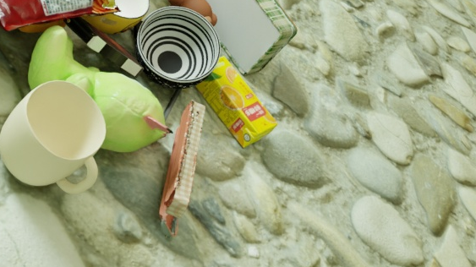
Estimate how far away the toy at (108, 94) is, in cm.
94.5
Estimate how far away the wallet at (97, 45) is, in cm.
102.8
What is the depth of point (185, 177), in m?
0.955
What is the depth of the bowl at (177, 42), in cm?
111.0
